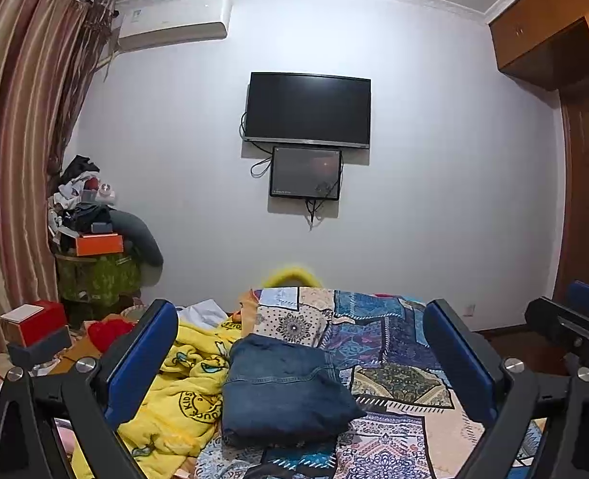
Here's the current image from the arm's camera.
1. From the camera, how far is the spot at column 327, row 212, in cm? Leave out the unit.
173
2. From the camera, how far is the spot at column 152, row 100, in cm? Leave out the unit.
163
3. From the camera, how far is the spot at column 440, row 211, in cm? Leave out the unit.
172
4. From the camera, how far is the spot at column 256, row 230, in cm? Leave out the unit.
175
